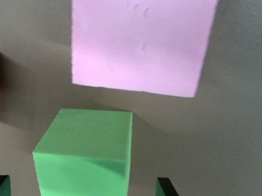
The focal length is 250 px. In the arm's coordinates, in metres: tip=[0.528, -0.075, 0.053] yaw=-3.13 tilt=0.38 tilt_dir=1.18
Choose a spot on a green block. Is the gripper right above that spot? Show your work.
Green block: pixel (84, 173)
Going straight down, the gripper lands at: (83, 189)
Error right in the picture ≈ 0.001 m
Error up in the picture ≈ 0.014 m
Picture right, in the arm's axes = (cos(yaw), sin(yaw)) = (cos(-3.13), sin(-3.13)) = (-1.000, -0.012)
Picture up, in the arm's axes = (-sin(yaw), cos(yaw)) = (0.012, -1.000)
Move = error right × picture right + error up × picture up = 0.001 × (-1.000, -0.012) + 0.014 × (0.012, -1.000) = (-0.001, -0.014) m
Target = tip + move = (0.528, -0.075) + (-0.001, -0.014) = (0.527, -0.089) m
Length of the move = √((-0.001)² + (-0.014)²) = 0.014 m
Lined up (within 0.02 m)? 0.014 < 0.02, so yes
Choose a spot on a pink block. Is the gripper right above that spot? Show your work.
Pink block: pixel (144, 29)
Going straight down, the gripper lands at: (83, 189)
Error right in the picture ≈ 0.034 m
Error up in the picture ≈ 0.105 m
Picture right, in the arm's axes = (cos(yaw), sin(yaw)) = (cos(-3.13), sin(-3.13)) = (-1.000, -0.012)
Picture up, in the arm's axes = (-sin(yaw), cos(yaw)) = (0.012, -1.000)
Move = error right × picture right + error up × picture up = 0.034 × (-1.000, -0.012) + 0.105 × (0.012, -1.000) = (-0.033, -0.105) m
Target = tip + move = (0.528, -0.075) + (-0.033, -0.105) = (0.495, -0.180) m
Length of the move = √((-0.033)² + (-0.105)²) = 0.110 m
Lined up (within 0.02 m)? 0.110 ≥ 0.02, so no
